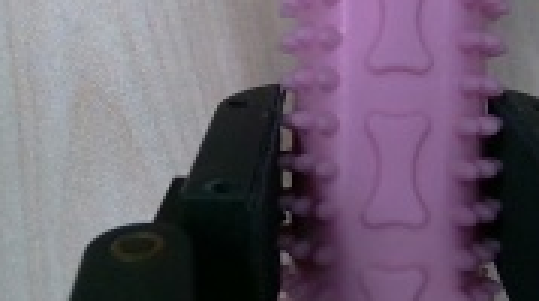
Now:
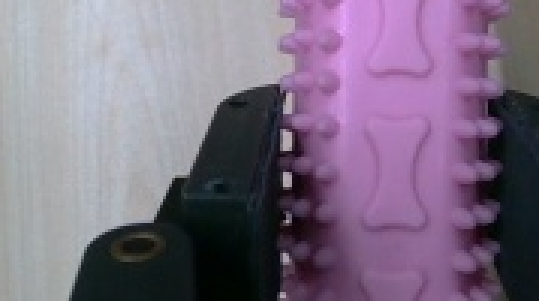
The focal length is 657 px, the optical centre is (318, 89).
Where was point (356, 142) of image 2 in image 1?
moved
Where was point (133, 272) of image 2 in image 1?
on the gripper
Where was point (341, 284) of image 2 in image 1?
moved
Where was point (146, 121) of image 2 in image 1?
out of view
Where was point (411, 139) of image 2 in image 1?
moved
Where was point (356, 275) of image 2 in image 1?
moved
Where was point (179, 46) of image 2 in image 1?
out of view
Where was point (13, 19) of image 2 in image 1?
out of view
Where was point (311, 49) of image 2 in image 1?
moved
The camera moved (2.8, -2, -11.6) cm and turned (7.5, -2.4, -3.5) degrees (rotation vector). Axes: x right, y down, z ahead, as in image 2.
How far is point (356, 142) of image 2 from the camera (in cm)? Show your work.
Match in image 1: it moved, so can't triangulate
Depth ≈ 7.6 cm
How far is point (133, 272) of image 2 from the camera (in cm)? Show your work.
Match in image 1: it moves with the camera, so can't triangulate
Depth ≈ 6.1 cm
